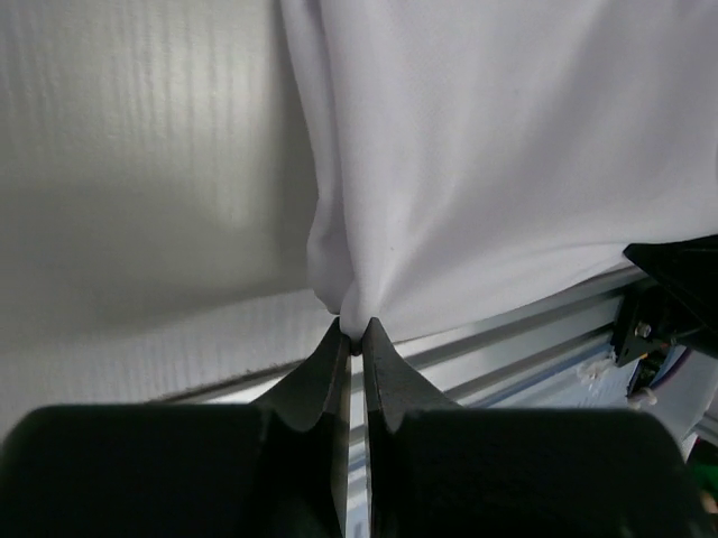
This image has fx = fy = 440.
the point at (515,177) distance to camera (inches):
7
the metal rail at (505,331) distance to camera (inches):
10
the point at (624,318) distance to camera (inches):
13
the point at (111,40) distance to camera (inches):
4
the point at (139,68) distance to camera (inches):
4
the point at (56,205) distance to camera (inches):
4
